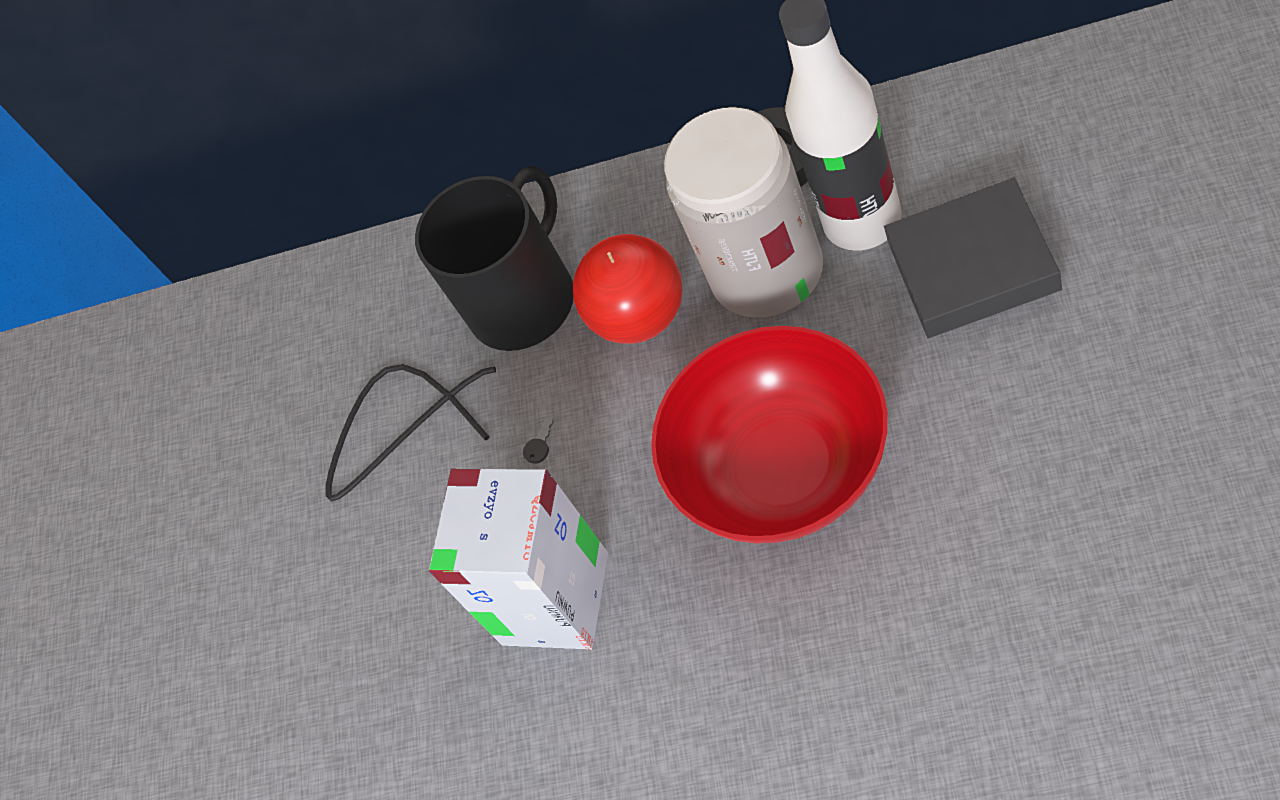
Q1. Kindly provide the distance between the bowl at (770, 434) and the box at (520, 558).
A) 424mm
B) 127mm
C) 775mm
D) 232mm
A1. D

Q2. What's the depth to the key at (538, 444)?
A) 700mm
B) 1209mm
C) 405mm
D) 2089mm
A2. B

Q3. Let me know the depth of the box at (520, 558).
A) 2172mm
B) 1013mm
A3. B

